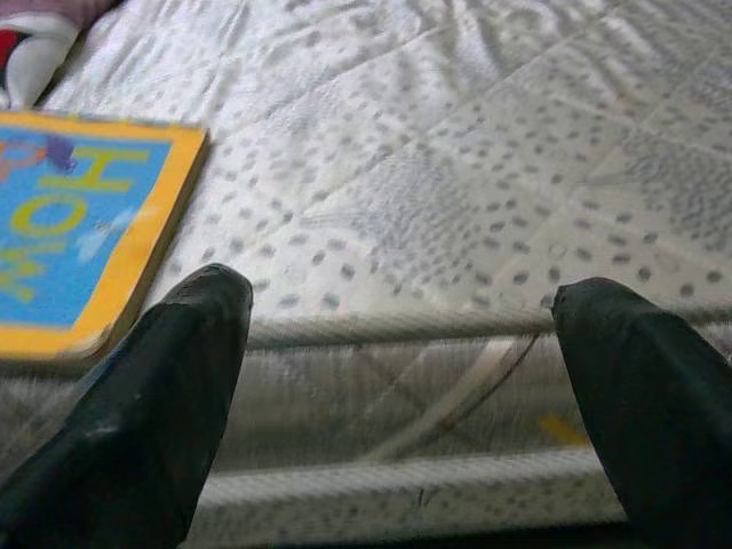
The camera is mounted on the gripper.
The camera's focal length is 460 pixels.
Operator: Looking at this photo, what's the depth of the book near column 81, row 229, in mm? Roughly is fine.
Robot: I'd estimate 214 mm.
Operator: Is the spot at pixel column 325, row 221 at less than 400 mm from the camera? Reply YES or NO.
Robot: YES
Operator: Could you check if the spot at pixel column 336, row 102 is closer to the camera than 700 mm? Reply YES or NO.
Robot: YES
